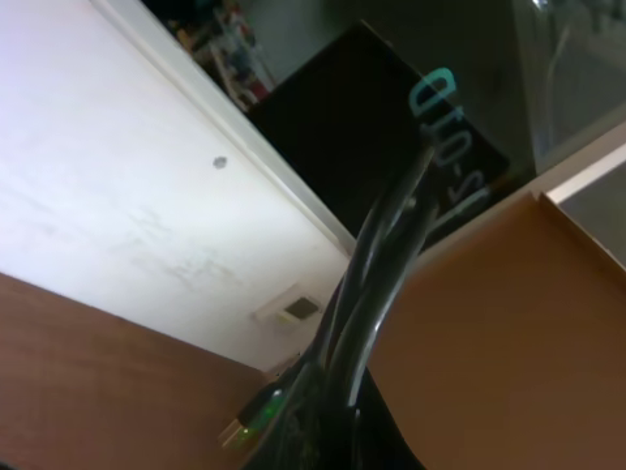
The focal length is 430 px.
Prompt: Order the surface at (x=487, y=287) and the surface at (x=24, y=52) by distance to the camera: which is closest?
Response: surface at (x=24, y=52)

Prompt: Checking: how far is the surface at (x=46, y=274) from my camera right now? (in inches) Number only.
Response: 25.4

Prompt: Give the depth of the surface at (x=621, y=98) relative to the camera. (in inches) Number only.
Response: 34.3

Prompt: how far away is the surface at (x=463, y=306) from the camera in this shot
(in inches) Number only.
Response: 35.9

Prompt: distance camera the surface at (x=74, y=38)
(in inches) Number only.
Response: 18.0

